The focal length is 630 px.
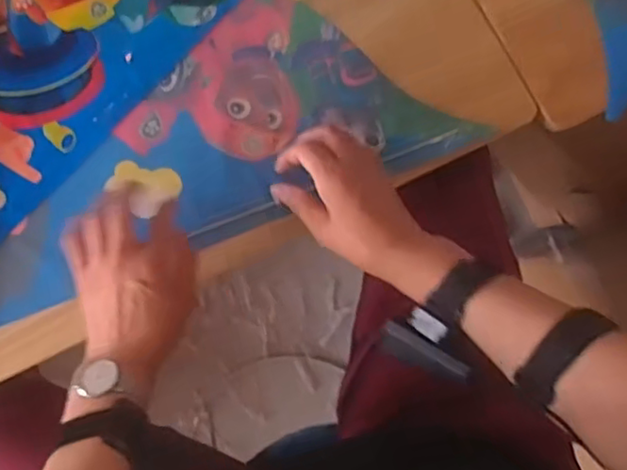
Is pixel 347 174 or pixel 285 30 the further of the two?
pixel 285 30

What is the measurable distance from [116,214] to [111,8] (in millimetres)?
231

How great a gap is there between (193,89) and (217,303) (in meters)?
0.586

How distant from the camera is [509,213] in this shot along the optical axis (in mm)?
1240

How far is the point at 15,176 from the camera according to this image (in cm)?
55.0

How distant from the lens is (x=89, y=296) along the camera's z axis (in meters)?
0.503

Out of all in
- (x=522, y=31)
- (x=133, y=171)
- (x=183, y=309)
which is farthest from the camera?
(x=522, y=31)

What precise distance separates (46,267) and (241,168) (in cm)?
20.5

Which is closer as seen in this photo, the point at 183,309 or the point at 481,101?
the point at 183,309

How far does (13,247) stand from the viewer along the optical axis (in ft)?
1.803

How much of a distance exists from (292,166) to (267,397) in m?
0.644

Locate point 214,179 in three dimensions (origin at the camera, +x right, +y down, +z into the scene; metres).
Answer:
(-0.097, -0.053, 0.583)

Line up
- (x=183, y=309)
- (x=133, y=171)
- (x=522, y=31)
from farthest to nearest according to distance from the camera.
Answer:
(x=522, y=31)
(x=133, y=171)
(x=183, y=309)

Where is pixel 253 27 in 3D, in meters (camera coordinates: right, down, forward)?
(-0.063, -0.207, 0.608)

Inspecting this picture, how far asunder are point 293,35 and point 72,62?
221 mm

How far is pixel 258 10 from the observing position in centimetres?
61.0

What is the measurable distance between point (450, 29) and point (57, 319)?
48.5 cm

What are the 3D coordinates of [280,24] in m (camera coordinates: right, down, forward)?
(-0.036, -0.211, 0.611)

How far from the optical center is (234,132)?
1.960 feet

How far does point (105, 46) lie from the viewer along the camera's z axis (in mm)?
581

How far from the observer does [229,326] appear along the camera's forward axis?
3.666 ft

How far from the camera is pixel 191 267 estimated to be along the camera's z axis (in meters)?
0.525

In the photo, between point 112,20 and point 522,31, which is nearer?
point 112,20
